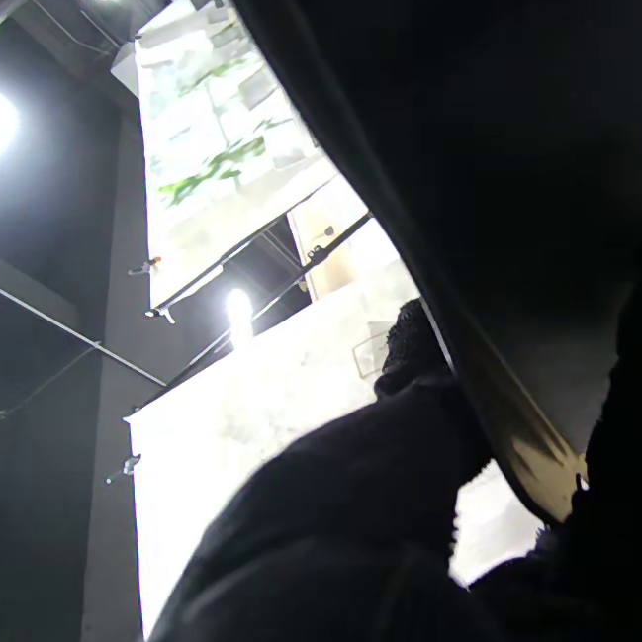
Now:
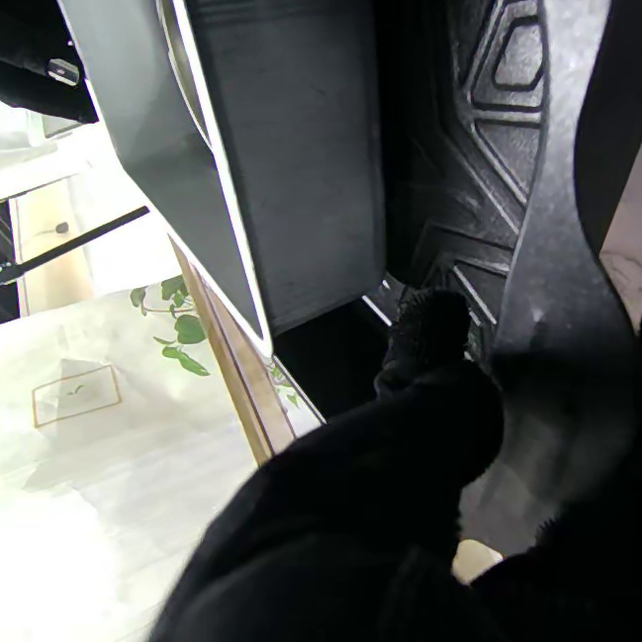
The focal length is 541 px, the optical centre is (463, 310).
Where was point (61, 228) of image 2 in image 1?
[329, 231]
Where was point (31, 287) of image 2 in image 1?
[316, 281]
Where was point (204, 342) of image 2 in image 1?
hidden
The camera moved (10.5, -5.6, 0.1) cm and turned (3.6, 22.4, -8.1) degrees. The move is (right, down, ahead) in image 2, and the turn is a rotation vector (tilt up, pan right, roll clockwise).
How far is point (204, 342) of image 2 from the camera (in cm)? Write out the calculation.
Same point in image 1: hidden, so can't triangulate
Depth by eye ≈ 102.0 cm
